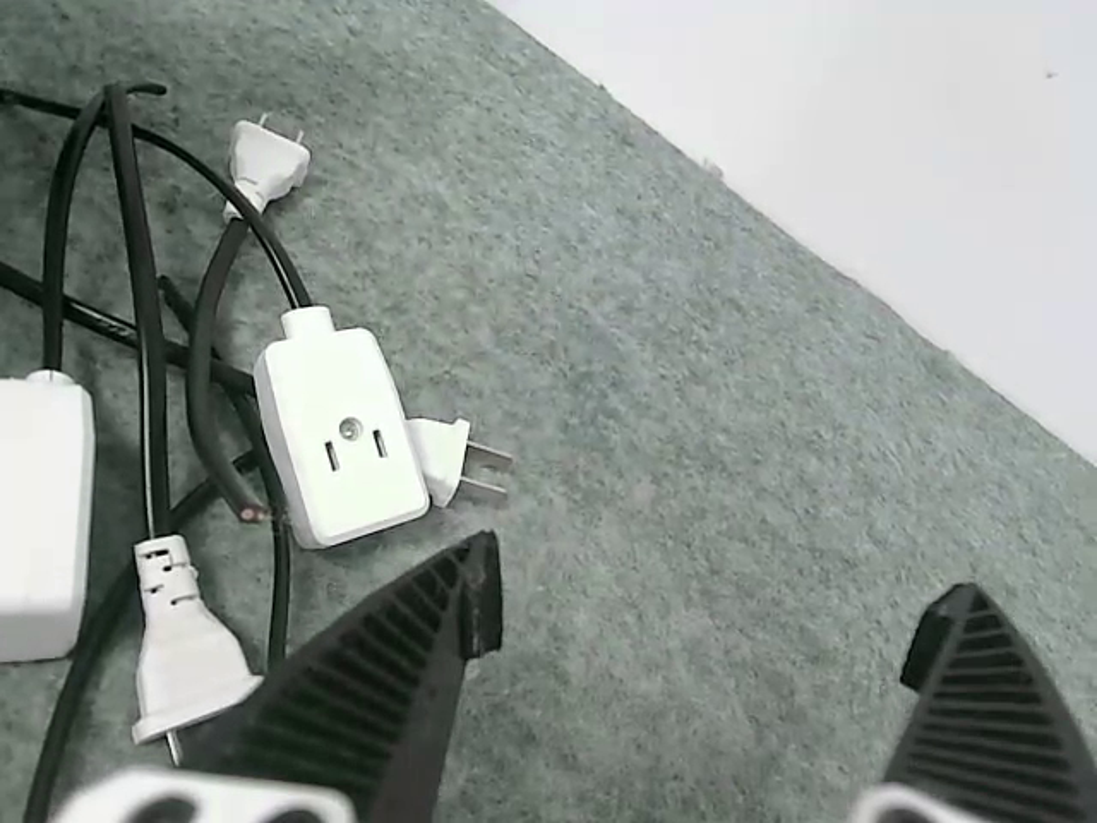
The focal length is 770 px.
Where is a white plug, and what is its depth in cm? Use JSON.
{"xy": [47, 427], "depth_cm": 15.7}
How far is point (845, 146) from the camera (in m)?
0.40
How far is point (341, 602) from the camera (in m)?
0.19
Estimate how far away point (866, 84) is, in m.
0.38
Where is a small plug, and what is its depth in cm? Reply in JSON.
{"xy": [443, 446], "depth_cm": 22.2}
